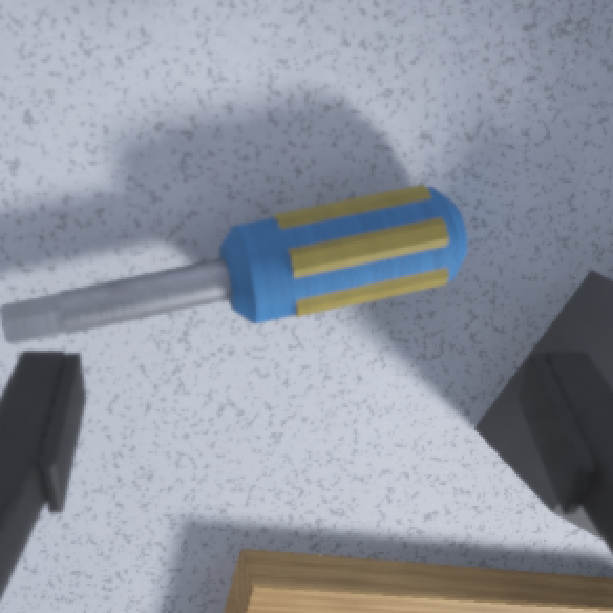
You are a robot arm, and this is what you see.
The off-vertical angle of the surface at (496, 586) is 0 degrees.
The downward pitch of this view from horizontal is 63 degrees.
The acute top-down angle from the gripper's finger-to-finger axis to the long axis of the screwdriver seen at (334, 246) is 9 degrees.
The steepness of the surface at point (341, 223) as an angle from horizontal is 52 degrees.
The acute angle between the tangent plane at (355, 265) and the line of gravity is 82 degrees.
